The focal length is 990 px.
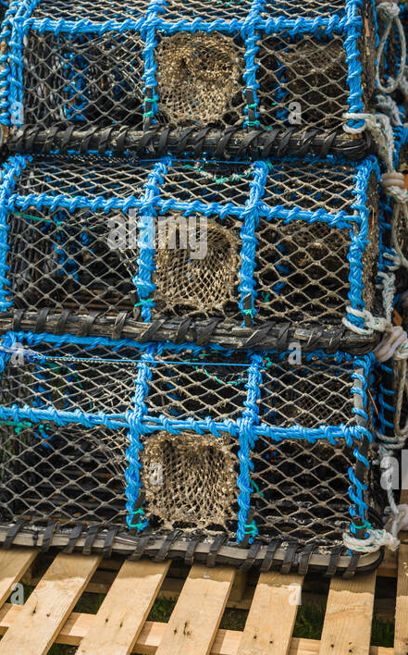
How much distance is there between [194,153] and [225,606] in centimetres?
124

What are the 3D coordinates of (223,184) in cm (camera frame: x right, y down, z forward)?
(5, -40, 277)

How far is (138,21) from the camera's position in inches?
111

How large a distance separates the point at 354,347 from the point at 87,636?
1007mm

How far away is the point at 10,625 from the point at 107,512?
0.54 meters

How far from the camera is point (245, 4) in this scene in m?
2.86

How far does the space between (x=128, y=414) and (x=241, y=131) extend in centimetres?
85

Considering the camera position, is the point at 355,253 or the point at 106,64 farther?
the point at 106,64

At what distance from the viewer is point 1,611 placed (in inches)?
102

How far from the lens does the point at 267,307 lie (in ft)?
9.05

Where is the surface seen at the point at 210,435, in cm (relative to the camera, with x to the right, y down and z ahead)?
(2, 29, 269)

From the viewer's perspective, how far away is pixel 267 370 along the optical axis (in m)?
2.81

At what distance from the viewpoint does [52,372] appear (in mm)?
2965

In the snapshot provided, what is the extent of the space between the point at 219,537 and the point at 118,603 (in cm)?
35

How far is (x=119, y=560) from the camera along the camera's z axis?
111 inches

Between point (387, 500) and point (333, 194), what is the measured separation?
0.94m

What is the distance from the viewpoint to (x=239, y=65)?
292 cm

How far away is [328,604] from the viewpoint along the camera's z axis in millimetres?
2594

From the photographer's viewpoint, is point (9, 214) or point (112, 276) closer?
point (9, 214)

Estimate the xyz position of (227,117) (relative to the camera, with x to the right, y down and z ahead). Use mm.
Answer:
(70, -629, 2961)
